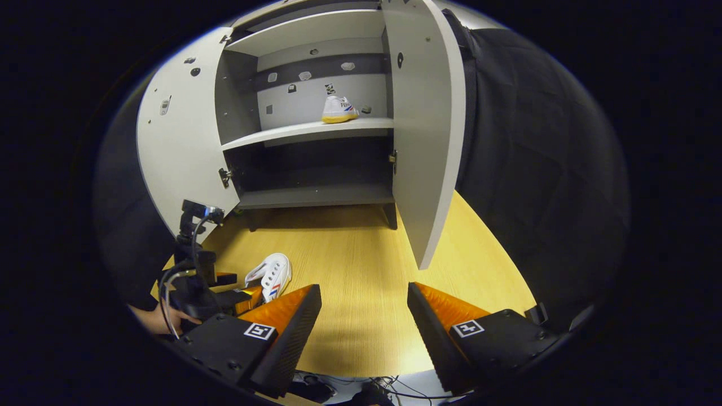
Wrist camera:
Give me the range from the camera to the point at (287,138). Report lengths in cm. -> The point at (287,138) sits about 64.3 centimetres away.
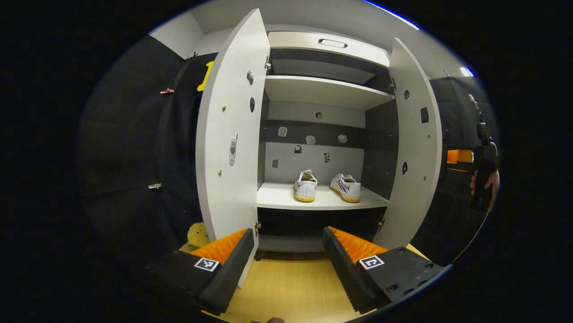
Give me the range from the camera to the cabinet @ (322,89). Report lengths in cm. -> The cabinet @ (322,89) sits about 45.7 centimetres away.
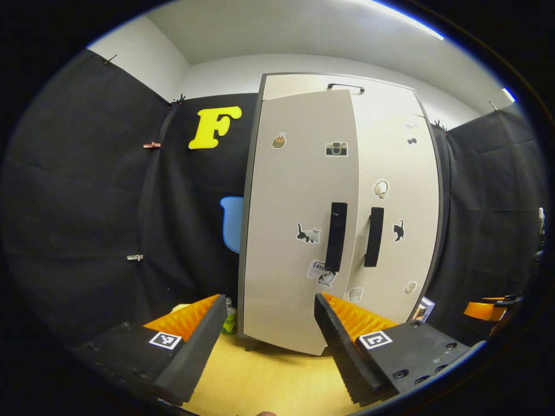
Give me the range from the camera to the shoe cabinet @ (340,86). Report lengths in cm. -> The shoe cabinet @ (340,86) sits about 42.3 centimetres away.
